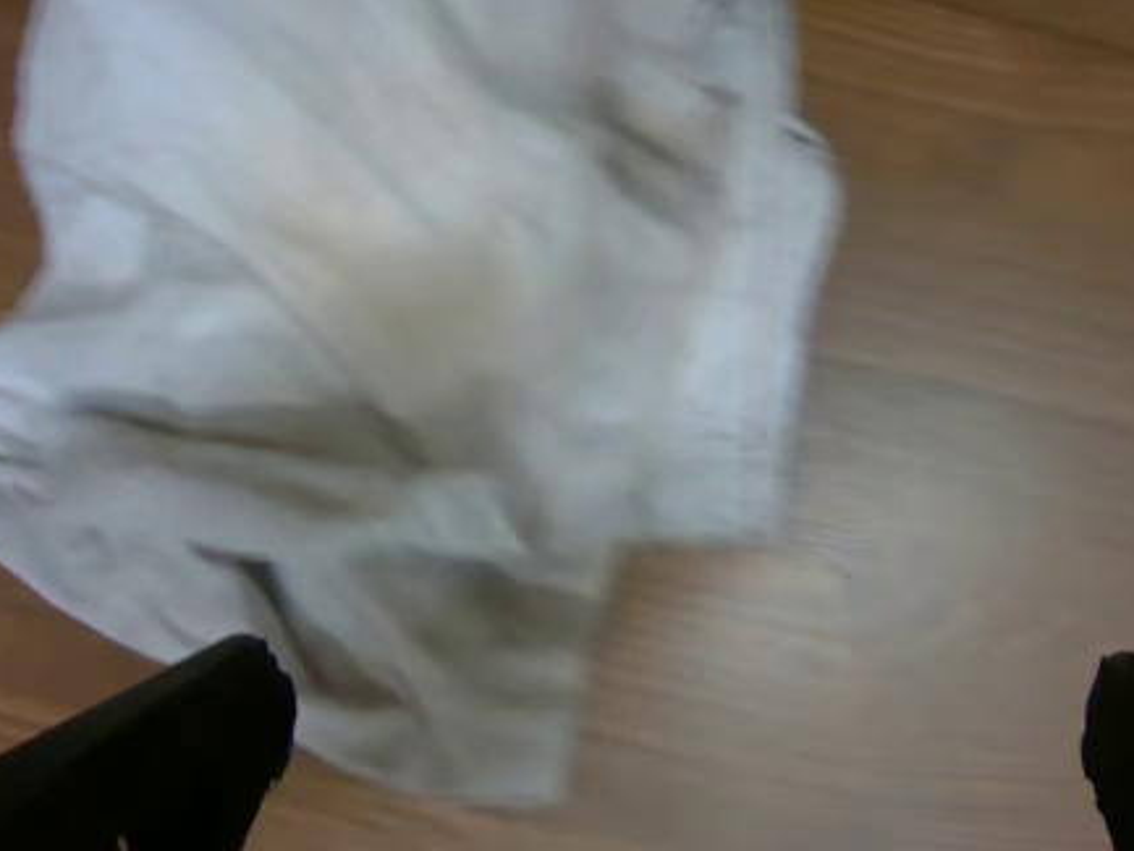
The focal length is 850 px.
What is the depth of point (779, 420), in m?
0.297
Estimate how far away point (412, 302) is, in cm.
26.8
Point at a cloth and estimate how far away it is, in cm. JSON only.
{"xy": [388, 365], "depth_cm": 26.6}
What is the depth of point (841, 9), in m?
0.380
